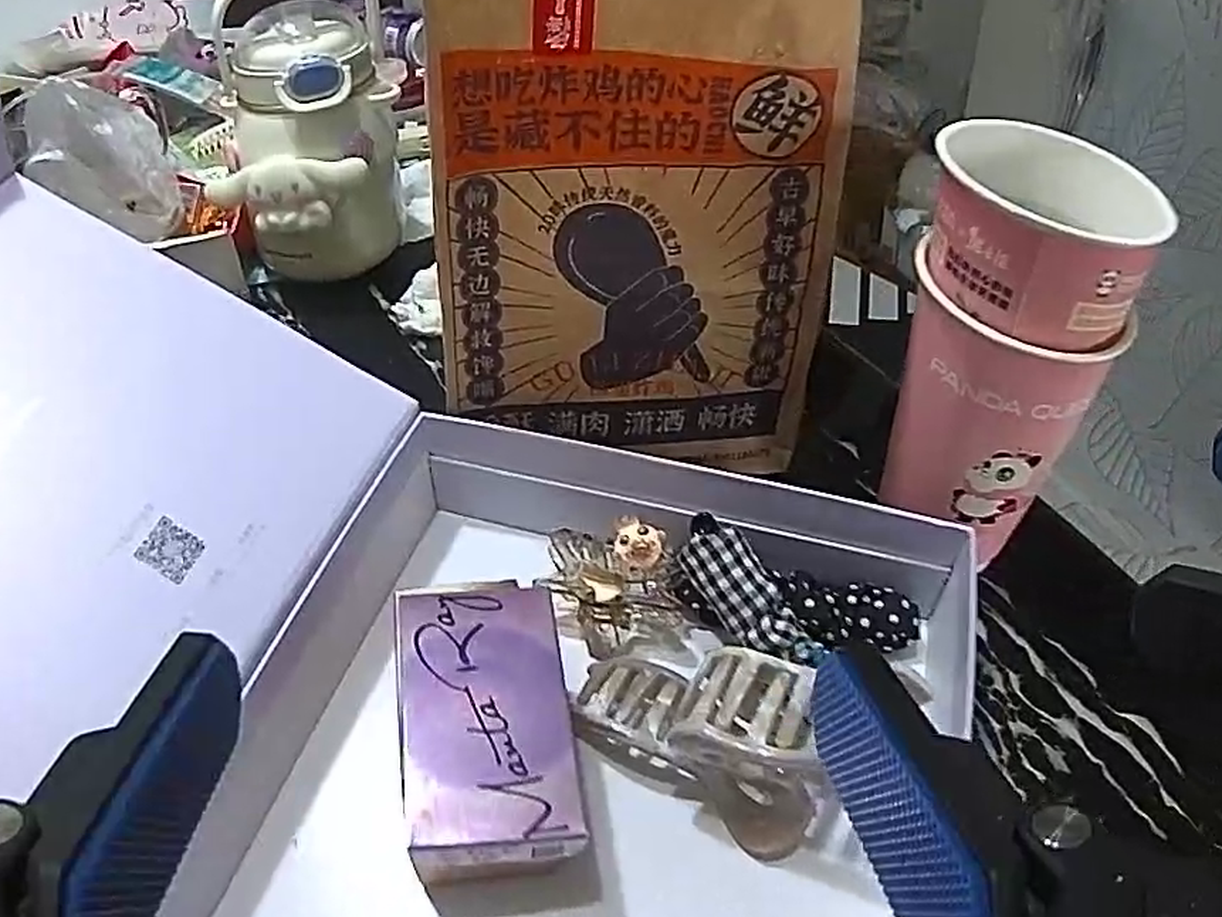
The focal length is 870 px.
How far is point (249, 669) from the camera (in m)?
0.258
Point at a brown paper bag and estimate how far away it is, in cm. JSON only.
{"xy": [636, 114], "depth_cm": 27.9}
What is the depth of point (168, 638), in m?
0.252
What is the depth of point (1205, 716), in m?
0.267
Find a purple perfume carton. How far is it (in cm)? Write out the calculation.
Location: (487, 741)
Opposite edges: (401, 740), (568, 717)
Size in pixels = √((568 − 401)² + (740 − 717)²) = 169 px
True size ≈ 4.9 cm
Depth = focal length × true size ÷ size in pixels = 870 × 4.9 ÷ 169 = 25.2 cm
